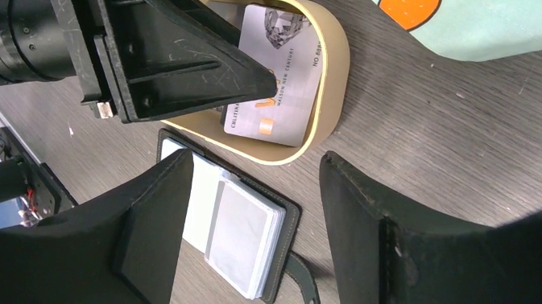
### Are my fingertips within 16 centimetres of the tan tray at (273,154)?
Options: Yes | No
Yes

### Compared with the jaws, is the card holder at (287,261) on the left or the right?
Options: right | left
right

